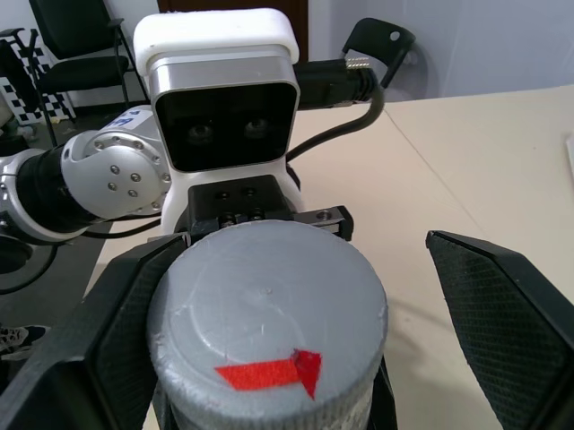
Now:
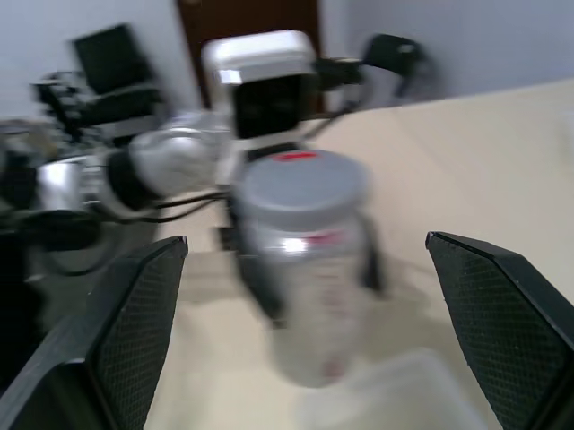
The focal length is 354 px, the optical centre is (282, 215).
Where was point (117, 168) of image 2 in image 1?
[30, 181]
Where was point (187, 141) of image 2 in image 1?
[127, 152]
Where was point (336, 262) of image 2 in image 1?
out of view
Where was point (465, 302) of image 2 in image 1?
on the gripper
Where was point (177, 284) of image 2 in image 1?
on the gripper
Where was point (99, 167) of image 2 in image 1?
[5, 177]
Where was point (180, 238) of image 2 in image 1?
on the gripper
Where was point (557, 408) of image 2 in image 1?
on the gripper
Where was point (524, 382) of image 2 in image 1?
on the gripper
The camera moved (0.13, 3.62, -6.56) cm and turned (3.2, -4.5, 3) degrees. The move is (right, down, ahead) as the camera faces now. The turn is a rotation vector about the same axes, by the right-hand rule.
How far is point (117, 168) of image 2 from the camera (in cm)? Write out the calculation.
Match in image 1: (30, 181)
Lens distortion: small
With the camera's turn undone = (30, 181) rotated by (-3.2, 4.5, -3) degrees = (70, 214)
Shift in x = 70 - 117 = -47 px
Pixels from centre = 70 - 282 = -212 px
Depth = (focal length · move right - pixels from centre · move ahead) / shift = (354 · 0.13 - (-212) · (-6.56)) / (-47) = (46.02 - 1390.72) / (-47) = -1344.7 / (-47) = 28.6 cm
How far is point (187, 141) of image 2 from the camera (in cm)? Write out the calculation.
Match in image 1: (127, 152)
Lens distortion: small
With the camera's turn undone = (127, 152) rotated by (-3.2, 4.5, -3) degrees = (158, 181)
Shift in y = 181 - 141 = 40 px
Pixels from centre = 181 - 215 = -34 px
Depth = (focal length · move down - pixels from centre · move ahead) / shift = (354 · 3.62 - (-34) · (-6.56)) / 40 = (1281.48 - 223.04) / 40 = 1058.44 / 40 = 26.5 cm
